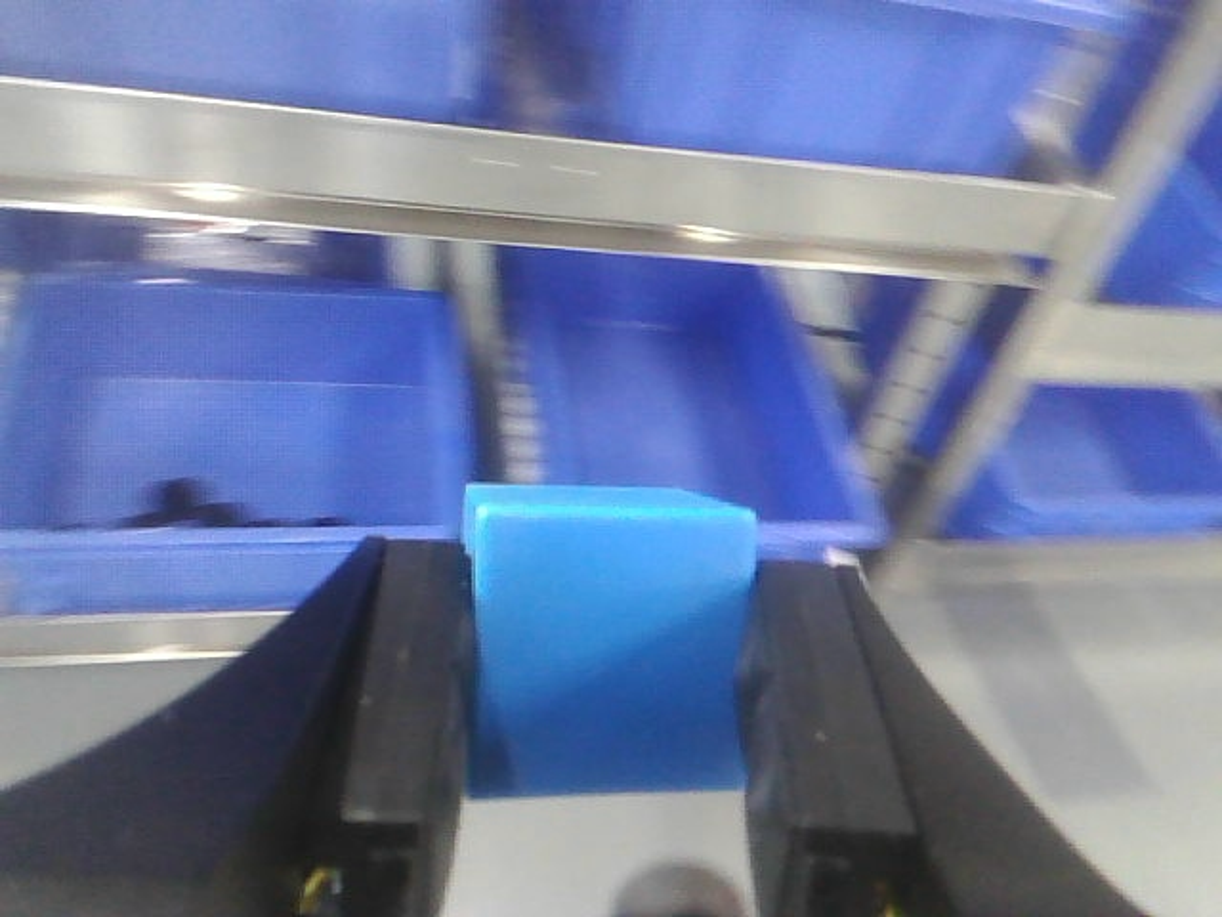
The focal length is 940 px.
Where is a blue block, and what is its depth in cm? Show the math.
Position in the image: (608, 612)
Edges: (609, 488), (617, 791)
Size in the image = √((617 - 609)² + (791 - 488)²) = 303 px
Physical size ≈ 3.7 cm
Distance from the camera = focal length · physical size / size in the image = 940 · 3.7 / 303 = 11.5 cm
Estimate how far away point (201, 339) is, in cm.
105.5
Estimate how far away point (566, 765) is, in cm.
11.6
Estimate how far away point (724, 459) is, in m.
1.264
